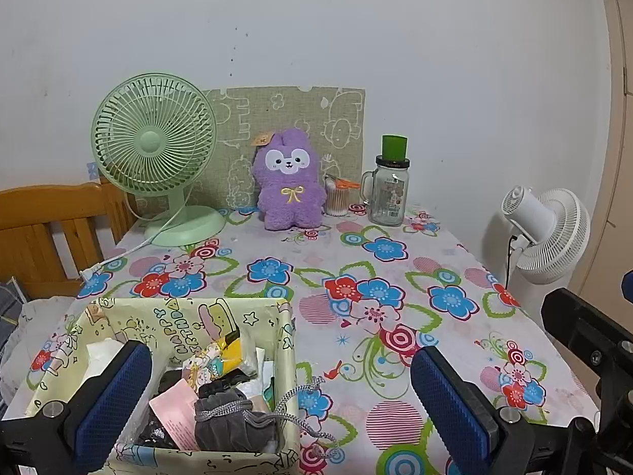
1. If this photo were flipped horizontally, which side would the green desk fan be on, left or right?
right
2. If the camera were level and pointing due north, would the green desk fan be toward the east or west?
west
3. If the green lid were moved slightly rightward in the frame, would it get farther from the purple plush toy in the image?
yes
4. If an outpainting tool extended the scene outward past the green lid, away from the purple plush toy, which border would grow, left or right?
right
